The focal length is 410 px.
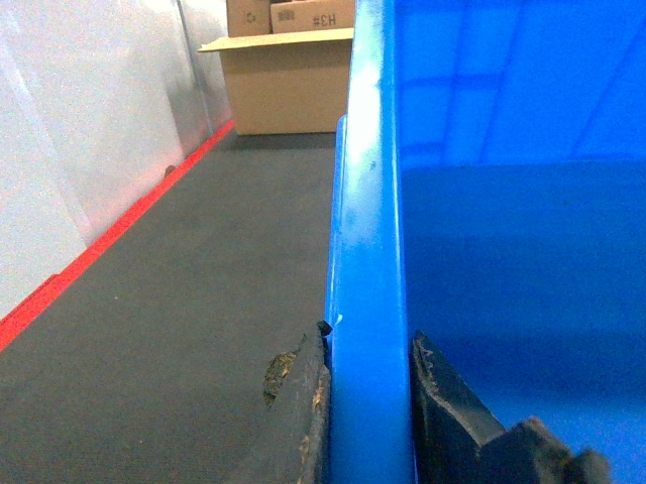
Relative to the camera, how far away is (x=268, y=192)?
0.829 meters

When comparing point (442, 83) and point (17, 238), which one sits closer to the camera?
point (442, 83)

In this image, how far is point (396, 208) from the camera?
4.36 inches

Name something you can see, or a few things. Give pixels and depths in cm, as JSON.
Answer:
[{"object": "white wall", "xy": [82, 130], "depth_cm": 71.7}, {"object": "box", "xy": [505, 251], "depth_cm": 27.9}]

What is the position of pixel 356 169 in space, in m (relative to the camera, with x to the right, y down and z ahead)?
(0.007, -0.024, 0.121)

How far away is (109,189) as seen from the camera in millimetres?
791

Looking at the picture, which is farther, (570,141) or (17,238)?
(17,238)

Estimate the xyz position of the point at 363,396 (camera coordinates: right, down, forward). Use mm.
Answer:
(6, 30, 83)

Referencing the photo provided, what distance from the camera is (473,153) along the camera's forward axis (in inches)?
11.89

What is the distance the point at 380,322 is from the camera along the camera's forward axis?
0.092 metres

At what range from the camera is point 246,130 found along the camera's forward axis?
114.8cm

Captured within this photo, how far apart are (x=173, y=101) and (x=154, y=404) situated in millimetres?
838

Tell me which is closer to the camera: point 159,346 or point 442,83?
point 442,83

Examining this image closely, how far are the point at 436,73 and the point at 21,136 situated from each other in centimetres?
63.1

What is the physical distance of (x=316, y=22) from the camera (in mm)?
1002

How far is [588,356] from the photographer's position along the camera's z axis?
0.241 m

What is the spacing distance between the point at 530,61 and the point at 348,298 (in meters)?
0.226

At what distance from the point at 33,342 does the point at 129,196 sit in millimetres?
421
